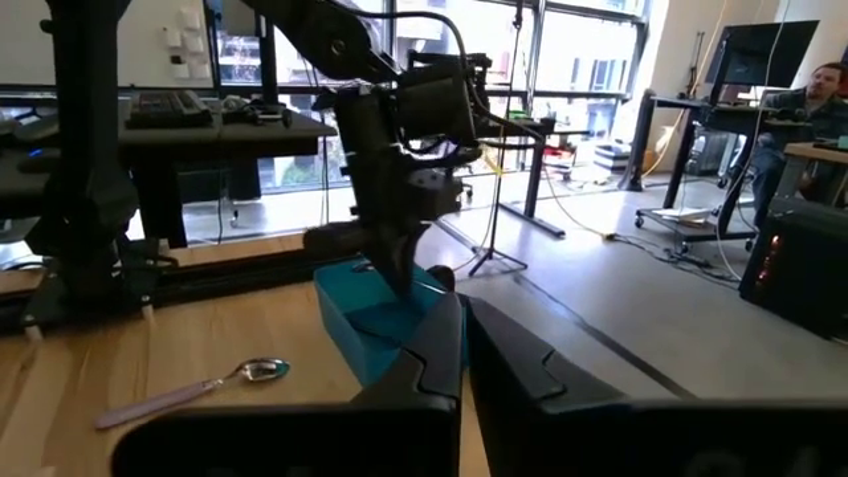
how much up/down does the arm need to go, in the gripper frame, to face the silver spoon located at <260, 370> straight on
1) up 22.9cm
2) down 22.9cm
=> 2
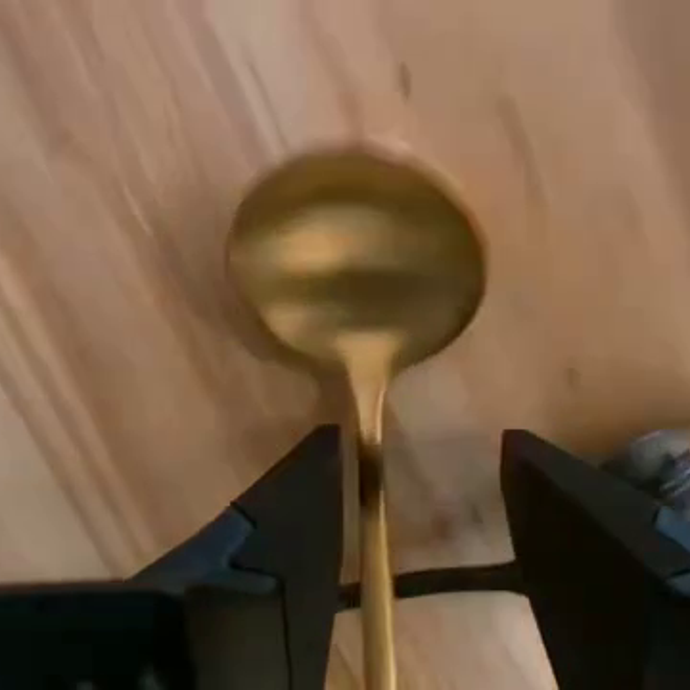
how much up/down does the arm need to go, in the gripper frame, to face the gold spoon located at <353, 246> straight on
1) up 3.5cm
2) down 3.5cm
=> 1
